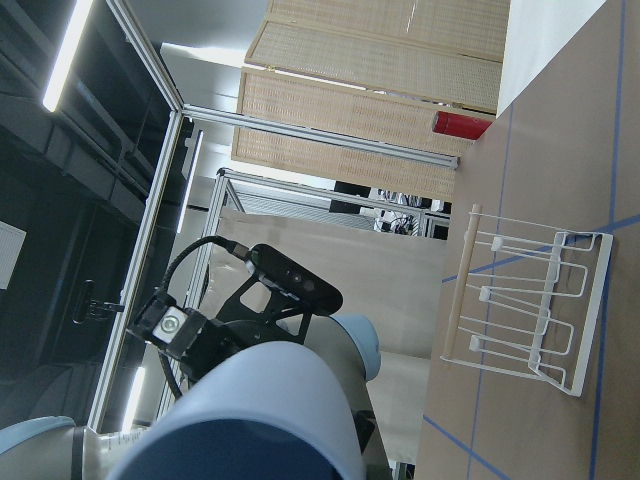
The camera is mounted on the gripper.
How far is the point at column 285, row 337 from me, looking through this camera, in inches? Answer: 15.7 in.
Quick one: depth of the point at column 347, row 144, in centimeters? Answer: 145.9 cm.
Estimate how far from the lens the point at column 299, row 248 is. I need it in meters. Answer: 2.004 m.
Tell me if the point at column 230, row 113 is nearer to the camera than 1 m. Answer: No.
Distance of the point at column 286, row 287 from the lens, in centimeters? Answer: 38.3 cm.
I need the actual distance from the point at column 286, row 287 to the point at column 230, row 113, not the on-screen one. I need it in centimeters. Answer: 120.2 cm.
